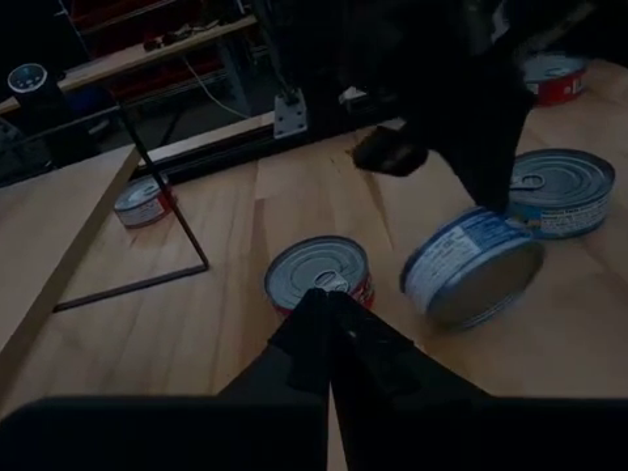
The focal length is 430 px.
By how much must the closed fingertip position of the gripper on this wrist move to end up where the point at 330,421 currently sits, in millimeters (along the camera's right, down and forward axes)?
(5, 97, 156)

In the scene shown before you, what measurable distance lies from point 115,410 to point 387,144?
307 mm

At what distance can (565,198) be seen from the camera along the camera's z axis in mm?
326

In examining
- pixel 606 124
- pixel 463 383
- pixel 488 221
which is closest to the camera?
pixel 463 383

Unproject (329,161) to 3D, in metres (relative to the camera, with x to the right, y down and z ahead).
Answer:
(0.019, -0.095, 0.548)

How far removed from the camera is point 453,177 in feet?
1.449

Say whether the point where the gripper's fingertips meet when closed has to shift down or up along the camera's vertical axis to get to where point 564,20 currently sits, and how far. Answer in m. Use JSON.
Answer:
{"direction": "up", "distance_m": 0.134}

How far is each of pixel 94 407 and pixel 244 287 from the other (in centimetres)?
36.6

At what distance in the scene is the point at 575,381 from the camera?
24.6 centimetres

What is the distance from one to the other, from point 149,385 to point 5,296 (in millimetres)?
152

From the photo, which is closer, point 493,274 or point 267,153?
point 493,274

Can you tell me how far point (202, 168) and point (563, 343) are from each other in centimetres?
50.5

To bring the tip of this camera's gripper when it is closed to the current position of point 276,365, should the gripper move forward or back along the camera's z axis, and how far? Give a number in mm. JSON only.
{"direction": "back", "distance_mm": 43}

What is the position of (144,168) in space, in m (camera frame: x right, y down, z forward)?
(-0.262, -0.104, 0.645)

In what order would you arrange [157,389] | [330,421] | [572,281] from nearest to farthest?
[330,421] → [572,281] → [157,389]

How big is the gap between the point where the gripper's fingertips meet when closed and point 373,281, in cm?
25.0

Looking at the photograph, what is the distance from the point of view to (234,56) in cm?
302.3

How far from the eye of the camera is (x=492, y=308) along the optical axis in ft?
0.935

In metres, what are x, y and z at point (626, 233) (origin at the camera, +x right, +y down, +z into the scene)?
(0.232, -0.001, 0.322)

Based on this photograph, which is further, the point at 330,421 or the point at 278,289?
the point at 278,289

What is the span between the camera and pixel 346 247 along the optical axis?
350 millimetres

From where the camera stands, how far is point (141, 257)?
491 mm

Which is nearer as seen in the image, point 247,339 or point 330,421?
point 330,421

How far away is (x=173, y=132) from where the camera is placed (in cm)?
330.9

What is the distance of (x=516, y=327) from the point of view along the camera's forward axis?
0.932 ft

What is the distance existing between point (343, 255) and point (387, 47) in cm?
15.9

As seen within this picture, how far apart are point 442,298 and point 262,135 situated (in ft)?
1.514
